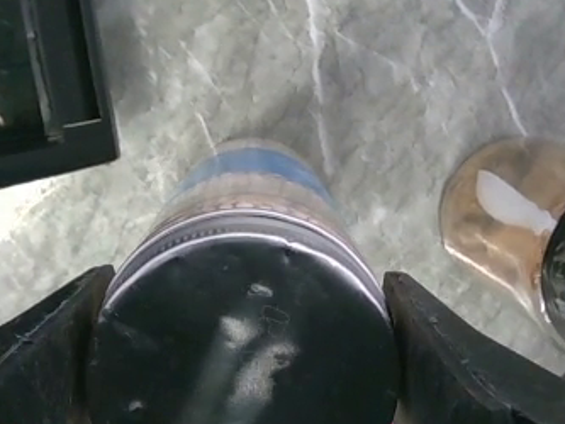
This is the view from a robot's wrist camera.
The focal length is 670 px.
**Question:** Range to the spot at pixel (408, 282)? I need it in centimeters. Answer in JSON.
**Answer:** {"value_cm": 13.4}

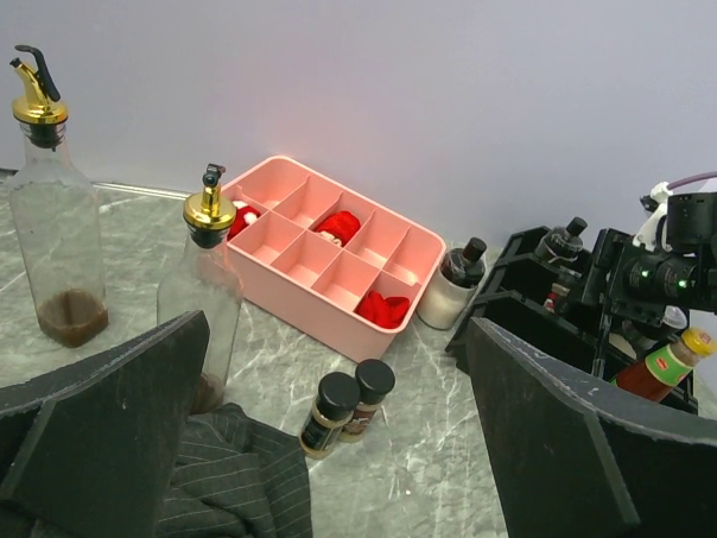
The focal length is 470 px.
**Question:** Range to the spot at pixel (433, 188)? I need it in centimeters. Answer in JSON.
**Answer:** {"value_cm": 79.3}

